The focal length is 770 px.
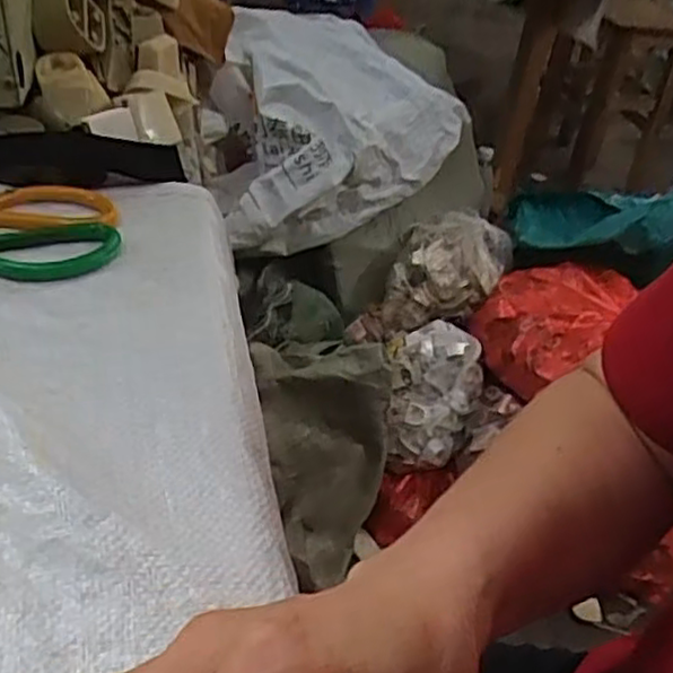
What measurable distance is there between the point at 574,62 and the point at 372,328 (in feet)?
5.908

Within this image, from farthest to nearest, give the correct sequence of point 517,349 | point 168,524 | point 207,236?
point 517,349, point 207,236, point 168,524

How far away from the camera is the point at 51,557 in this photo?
296 millimetres

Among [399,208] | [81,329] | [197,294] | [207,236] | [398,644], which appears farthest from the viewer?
[399,208]

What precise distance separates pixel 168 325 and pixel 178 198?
149mm

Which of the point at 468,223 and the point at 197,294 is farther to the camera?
the point at 468,223

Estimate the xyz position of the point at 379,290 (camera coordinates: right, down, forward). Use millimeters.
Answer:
(77, -81, 1383)

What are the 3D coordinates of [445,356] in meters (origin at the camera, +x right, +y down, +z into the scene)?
(0.165, 0.031, 1.187)

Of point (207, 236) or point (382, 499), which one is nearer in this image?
point (207, 236)

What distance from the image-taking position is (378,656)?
179mm

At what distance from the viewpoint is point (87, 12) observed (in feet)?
2.045

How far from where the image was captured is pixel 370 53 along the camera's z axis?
1.357 metres

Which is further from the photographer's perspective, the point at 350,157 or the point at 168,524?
the point at 350,157

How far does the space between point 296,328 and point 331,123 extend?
13.33 inches

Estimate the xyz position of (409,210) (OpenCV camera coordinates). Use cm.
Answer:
(12.7, -22.0, 137.2)

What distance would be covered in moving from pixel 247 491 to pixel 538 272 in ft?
3.415

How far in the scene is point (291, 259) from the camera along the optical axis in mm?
1355

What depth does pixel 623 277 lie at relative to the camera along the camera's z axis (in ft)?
4.276

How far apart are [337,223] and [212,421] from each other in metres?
0.987

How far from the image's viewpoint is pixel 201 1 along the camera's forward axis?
0.799 m

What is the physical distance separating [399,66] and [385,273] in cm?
35.9

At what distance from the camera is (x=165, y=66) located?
687mm

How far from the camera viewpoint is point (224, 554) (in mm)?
312
